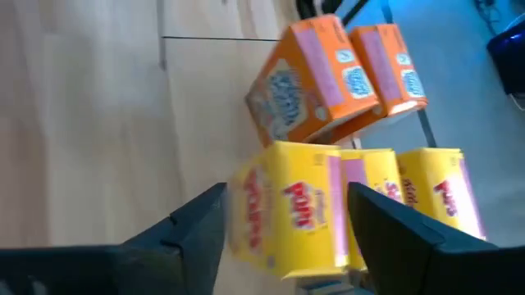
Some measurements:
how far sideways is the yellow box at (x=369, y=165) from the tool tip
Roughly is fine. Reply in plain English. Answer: The side-to-side move that centers the gripper on the yellow box at (x=369, y=165) is 5 cm to the right.
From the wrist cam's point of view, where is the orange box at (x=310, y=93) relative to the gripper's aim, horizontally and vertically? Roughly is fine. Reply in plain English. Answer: Depth aside, aligning with the orange box at (x=310, y=93) needs a move of 2 cm to the right and 3 cm up.
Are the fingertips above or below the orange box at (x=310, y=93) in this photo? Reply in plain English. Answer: The fingertips appear below the orange box at (x=310, y=93) in the photo.
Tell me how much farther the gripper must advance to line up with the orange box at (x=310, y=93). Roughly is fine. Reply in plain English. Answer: For the fingertips to be even with the orange box at (x=310, y=93), the arm must advance 8 cm.
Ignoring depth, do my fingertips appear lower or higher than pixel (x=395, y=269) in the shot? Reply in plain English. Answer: The fingertips are higher in the shot.
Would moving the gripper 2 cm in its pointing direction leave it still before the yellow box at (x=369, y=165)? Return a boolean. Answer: true
